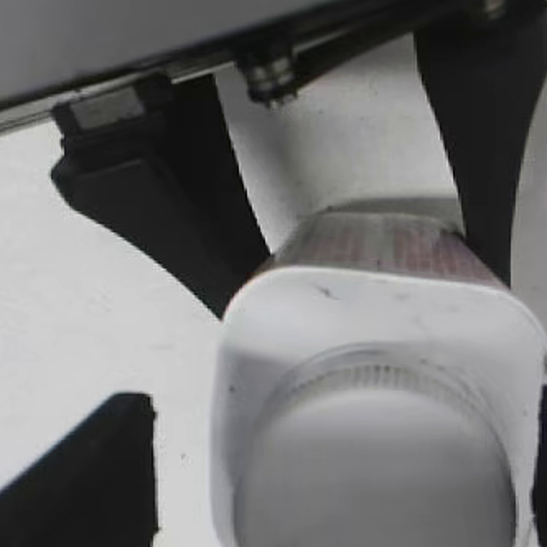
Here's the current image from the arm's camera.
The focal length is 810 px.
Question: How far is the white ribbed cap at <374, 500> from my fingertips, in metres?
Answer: 0.012 metres

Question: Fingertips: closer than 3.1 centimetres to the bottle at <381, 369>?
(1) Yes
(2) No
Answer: 1

